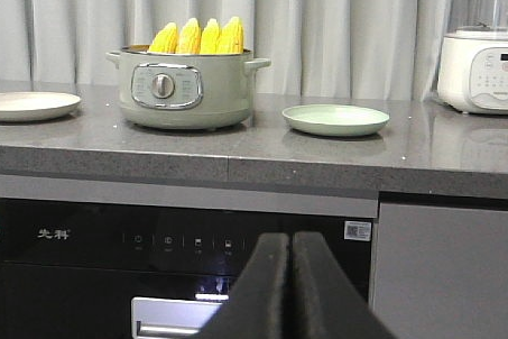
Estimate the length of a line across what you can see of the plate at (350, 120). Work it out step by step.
Real size: about 17.4 cm
Opposite edges: (287, 120), (387, 120)
Size in the image = 387 - 287 = 100 px
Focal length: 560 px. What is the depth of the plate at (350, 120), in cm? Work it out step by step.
Depth = focal length * real size / size in the image = 560 * 17.4 / 100 = 97.4 cm
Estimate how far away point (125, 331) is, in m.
0.93
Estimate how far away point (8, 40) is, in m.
1.46
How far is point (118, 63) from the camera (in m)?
1.00
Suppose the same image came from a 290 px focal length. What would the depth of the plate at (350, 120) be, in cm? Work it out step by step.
Depth = focal length * real size / size in the image = 290 * 17.4 / 100 = 50.5 cm
